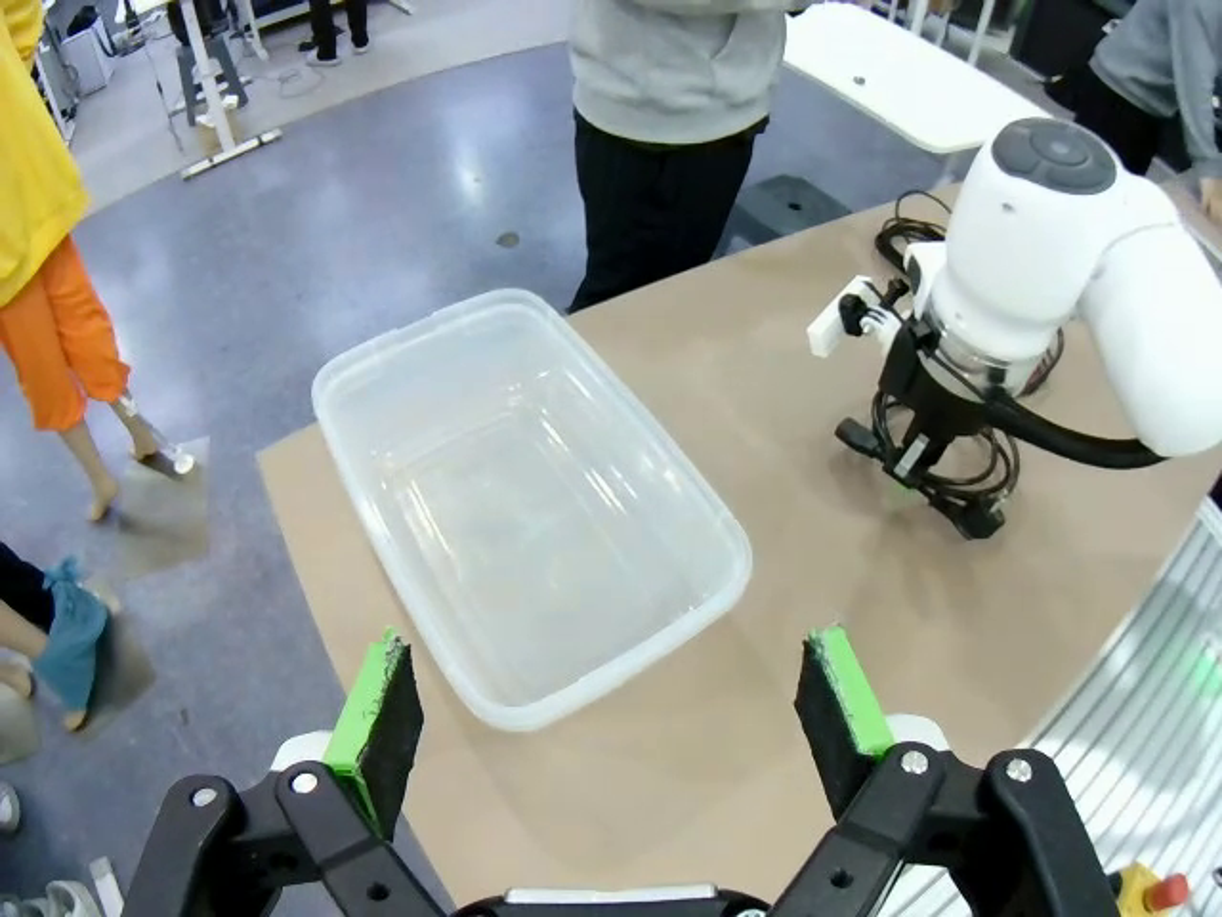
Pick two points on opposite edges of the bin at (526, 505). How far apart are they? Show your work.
Real size ≈ 21.5 cm
Edge pixels: (390, 580), (646, 409)
Size in pixels = sqrt((646 - 390)^2 + (580 - 409)^2) = 308 px
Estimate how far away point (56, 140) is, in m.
0.94
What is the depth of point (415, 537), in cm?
56.0
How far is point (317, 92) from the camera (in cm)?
287.4
